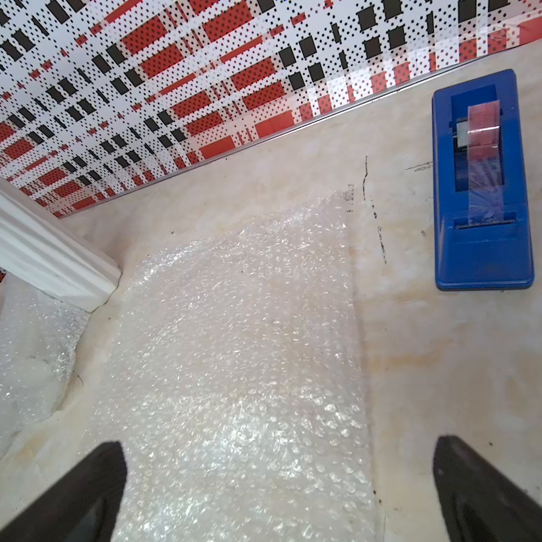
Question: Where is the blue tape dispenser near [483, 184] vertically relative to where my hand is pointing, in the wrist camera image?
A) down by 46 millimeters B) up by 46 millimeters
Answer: B)

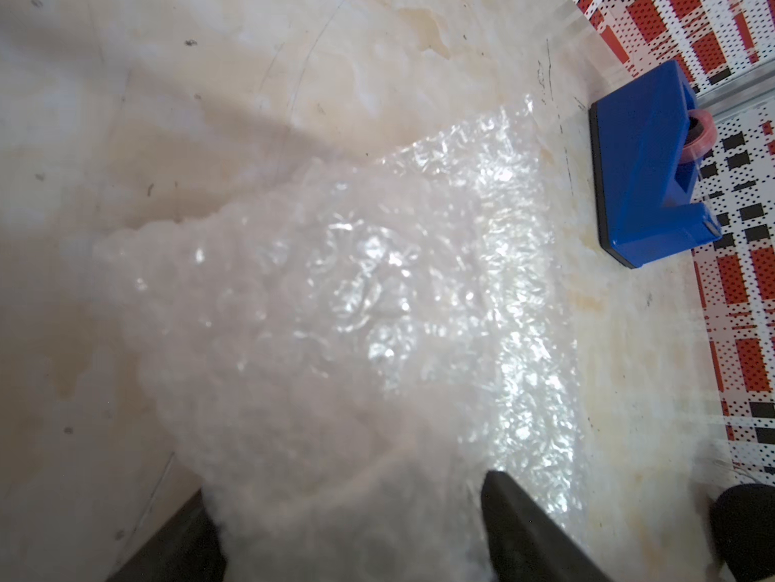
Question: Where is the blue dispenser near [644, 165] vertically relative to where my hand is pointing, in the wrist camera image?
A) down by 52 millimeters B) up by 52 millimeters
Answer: B)

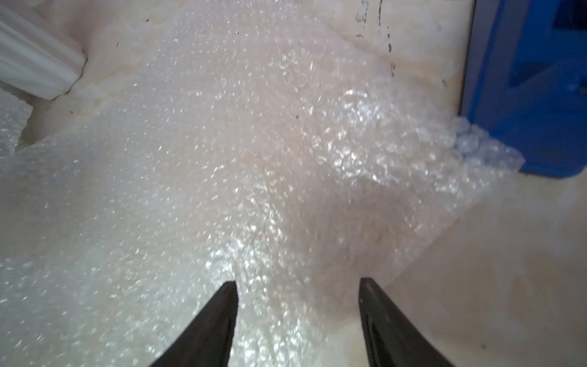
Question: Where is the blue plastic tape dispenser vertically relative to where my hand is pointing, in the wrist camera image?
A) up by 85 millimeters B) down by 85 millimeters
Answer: A)

